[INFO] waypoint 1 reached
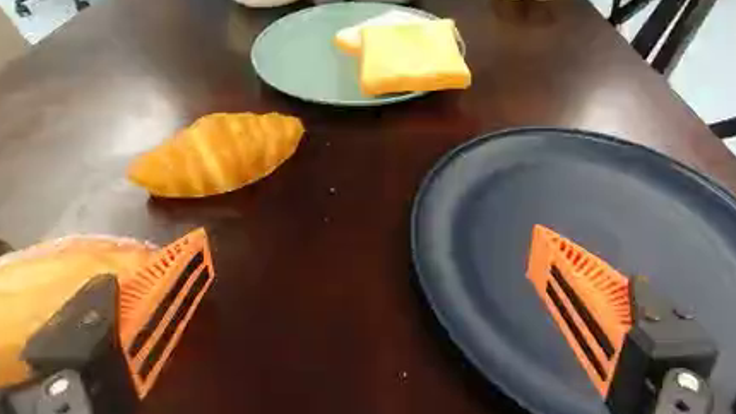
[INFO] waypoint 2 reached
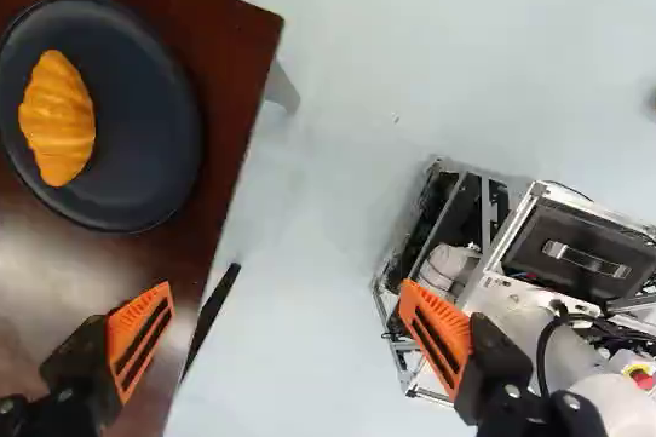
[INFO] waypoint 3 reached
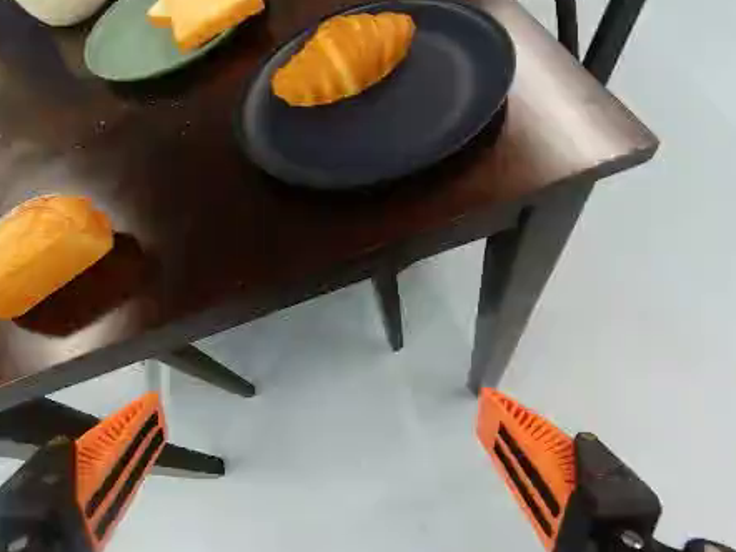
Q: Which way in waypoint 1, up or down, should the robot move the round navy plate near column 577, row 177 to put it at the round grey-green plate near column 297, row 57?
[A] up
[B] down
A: [A] up
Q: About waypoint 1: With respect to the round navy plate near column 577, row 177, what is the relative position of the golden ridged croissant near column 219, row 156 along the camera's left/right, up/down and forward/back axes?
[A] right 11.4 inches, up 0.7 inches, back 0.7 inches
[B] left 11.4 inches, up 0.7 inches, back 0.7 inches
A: [B] left 11.4 inches, up 0.7 inches, back 0.7 inches
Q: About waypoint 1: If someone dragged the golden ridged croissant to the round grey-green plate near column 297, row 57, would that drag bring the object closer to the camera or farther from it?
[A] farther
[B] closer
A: [A] farther
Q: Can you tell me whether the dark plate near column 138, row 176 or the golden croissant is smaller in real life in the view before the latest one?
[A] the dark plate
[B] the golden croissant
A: [B] the golden croissant
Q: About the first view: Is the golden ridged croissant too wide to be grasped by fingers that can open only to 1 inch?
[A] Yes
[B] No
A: [A] Yes
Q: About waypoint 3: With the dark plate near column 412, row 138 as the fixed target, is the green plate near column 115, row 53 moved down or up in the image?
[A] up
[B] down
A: [B] down
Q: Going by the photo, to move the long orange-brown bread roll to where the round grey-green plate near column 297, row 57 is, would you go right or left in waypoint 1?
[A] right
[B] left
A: [A] right
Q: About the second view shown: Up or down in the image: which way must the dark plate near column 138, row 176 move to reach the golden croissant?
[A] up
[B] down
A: [A] up
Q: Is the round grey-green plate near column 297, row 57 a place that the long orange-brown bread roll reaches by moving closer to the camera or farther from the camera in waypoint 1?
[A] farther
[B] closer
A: [A] farther
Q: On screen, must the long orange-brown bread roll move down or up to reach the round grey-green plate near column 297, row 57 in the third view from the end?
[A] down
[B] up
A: [B] up
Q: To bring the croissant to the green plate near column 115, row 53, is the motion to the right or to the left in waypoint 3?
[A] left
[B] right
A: [A] left
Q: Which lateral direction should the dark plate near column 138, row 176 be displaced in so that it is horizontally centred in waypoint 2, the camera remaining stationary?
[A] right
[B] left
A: [A] right
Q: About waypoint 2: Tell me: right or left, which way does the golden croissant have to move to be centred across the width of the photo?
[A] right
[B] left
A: [A] right
